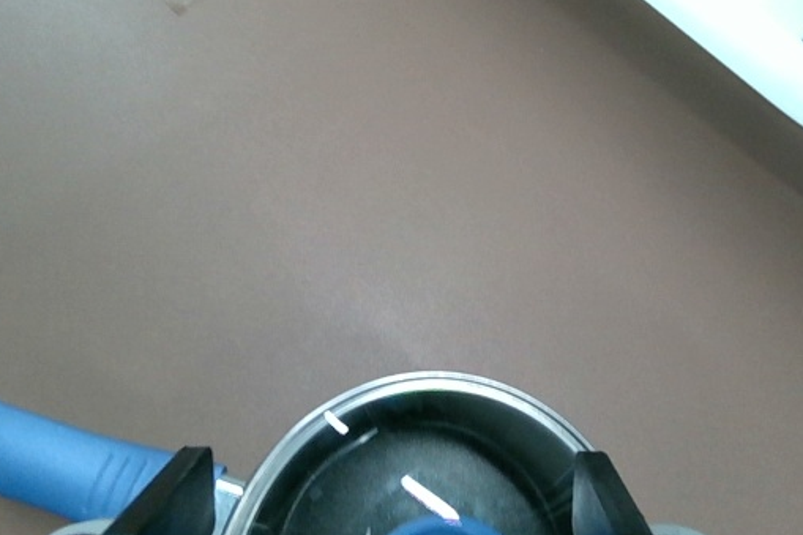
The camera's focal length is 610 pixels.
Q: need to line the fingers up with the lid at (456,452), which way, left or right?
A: right
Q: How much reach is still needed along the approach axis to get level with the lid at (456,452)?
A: 99 millimeters
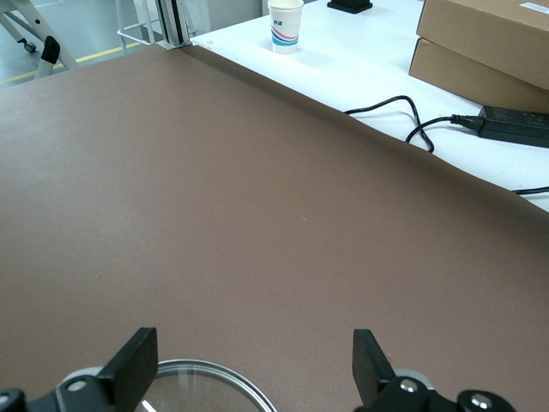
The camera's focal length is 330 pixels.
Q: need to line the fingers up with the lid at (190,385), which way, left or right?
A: left
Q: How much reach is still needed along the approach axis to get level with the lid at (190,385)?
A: 78 millimeters
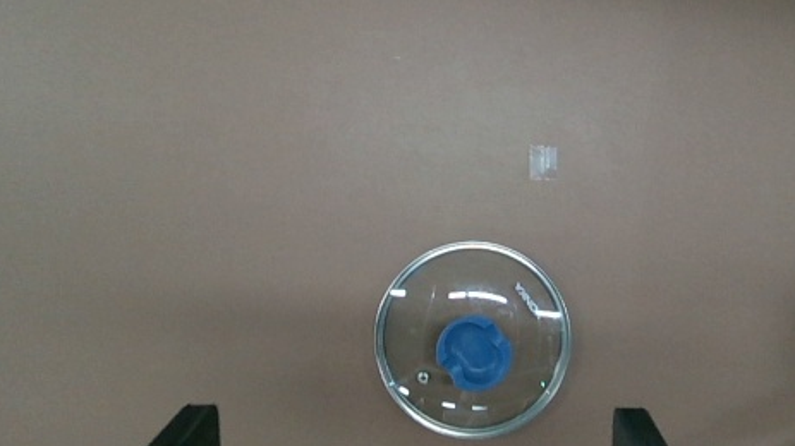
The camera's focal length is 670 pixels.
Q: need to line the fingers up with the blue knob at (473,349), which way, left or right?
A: right
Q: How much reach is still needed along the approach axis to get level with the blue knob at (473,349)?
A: 371 millimeters
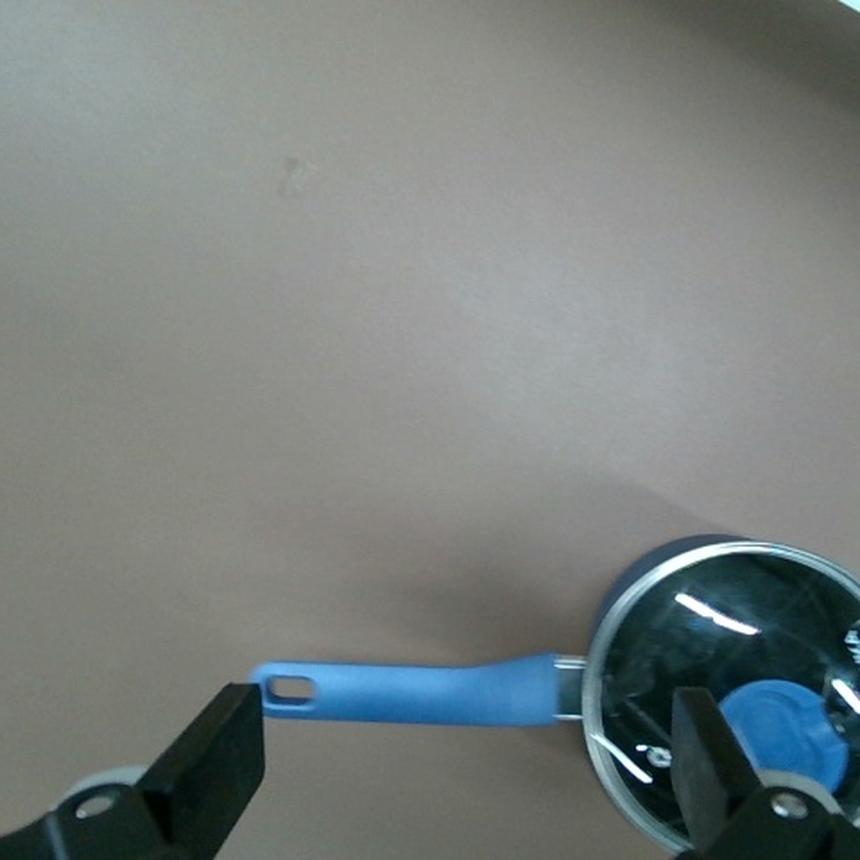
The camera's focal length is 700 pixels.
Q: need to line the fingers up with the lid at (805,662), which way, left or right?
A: right
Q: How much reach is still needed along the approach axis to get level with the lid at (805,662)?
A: 186 millimeters
